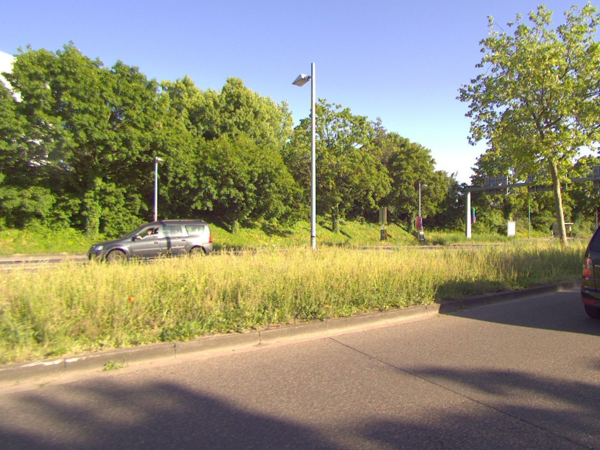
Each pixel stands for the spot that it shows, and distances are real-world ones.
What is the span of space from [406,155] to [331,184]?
379 inches

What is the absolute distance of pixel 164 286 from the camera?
7.17 m

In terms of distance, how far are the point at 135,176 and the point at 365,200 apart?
2546 cm

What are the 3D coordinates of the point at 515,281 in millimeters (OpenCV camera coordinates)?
(4463, 1124, 8386)

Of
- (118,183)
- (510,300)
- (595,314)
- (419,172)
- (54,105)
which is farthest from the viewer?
(419,172)

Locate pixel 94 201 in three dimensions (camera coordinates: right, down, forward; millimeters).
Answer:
(-14457, -1578, 30380)

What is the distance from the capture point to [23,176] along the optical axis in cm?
2899

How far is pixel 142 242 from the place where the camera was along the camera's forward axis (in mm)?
15581

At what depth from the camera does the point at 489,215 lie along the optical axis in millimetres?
59592

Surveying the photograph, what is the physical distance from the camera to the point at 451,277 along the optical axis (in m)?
7.70

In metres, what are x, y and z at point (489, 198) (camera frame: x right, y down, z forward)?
(29.51, -3.94, 62.91)

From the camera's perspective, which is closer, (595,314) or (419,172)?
(595,314)

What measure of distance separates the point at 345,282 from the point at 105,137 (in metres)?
25.0

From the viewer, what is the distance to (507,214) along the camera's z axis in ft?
203

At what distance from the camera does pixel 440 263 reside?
27.4 ft

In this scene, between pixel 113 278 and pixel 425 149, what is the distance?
150 feet

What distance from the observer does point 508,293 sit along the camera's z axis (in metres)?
7.96

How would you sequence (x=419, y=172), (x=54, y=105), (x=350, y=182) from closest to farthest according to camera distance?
1. (x=54, y=105)
2. (x=419, y=172)
3. (x=350, y=182)

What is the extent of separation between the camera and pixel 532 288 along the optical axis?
8.57 meters

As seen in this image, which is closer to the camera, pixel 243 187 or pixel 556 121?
pixel 556 121

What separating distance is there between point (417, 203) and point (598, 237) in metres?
42.6

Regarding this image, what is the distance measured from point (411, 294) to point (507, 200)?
204 ft

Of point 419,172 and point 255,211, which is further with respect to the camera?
point 419,172
